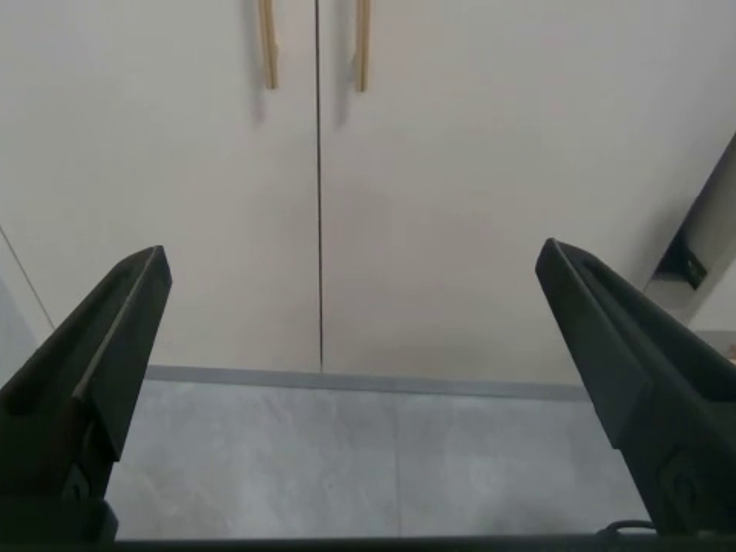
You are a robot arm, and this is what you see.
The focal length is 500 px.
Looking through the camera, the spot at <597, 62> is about 0.437 m away.
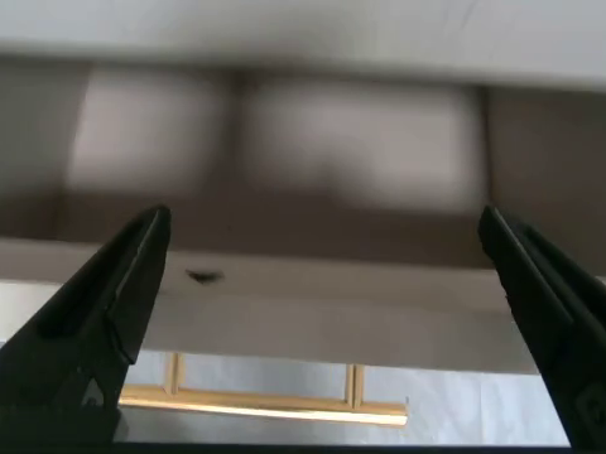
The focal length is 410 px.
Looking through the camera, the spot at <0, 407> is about 0.067 m away.
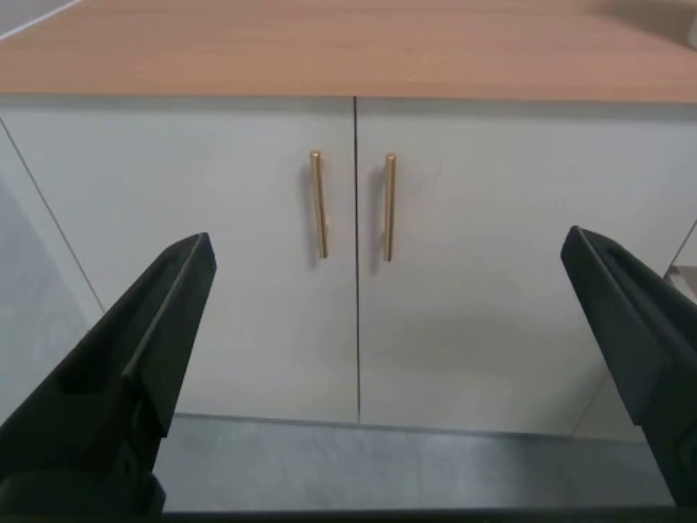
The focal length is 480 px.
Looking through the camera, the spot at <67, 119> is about 0.497 m away.
